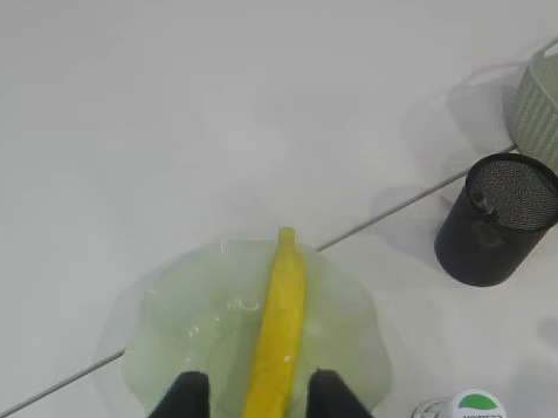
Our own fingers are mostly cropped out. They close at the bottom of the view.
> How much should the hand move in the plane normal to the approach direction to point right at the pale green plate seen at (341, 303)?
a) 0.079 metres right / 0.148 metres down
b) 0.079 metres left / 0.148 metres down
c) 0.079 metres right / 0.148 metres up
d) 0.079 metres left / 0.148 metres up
a)
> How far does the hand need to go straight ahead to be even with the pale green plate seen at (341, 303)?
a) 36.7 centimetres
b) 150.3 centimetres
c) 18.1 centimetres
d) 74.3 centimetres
a)
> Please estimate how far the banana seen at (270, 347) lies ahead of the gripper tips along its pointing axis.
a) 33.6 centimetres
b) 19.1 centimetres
a)
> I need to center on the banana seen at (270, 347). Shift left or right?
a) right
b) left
a)
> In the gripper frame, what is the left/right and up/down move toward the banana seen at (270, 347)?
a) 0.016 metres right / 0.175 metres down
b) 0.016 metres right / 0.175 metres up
a)
